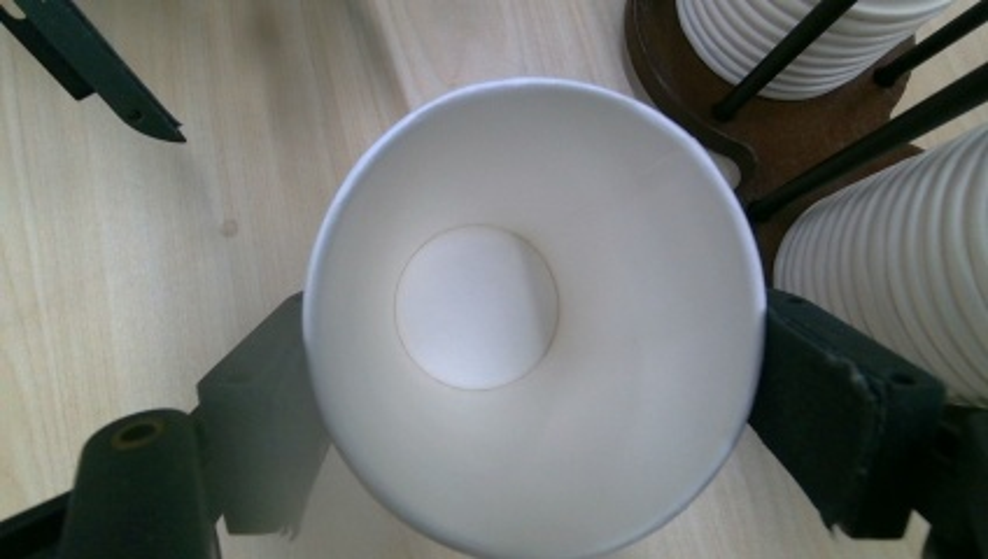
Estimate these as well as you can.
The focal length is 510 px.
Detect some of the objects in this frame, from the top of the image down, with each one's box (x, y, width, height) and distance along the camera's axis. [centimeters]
1. stack of white cups: [676, 0, 277, 100]; 16.8 cm
2. stack of white cups: [774, 126, 214, 282]; 12.0 cm

